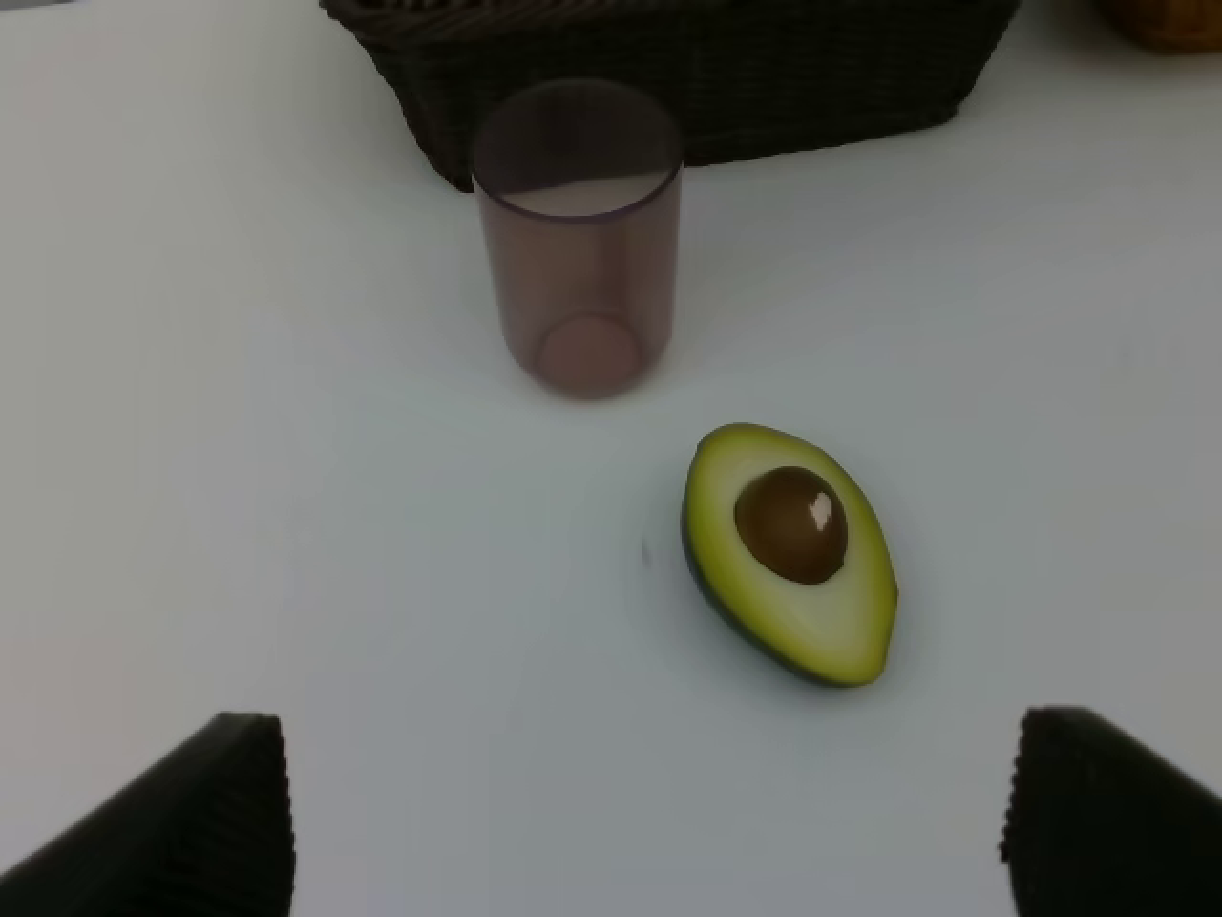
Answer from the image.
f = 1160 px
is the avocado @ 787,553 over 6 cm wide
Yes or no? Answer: Yes.
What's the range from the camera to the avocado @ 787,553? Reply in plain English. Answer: Looking through the camera, the avocado @ 787,553 is about 35.9 cm away.
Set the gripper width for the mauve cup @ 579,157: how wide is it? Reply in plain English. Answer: The breadth of the mauve cup @ 579,157 is about 6.5 cm.
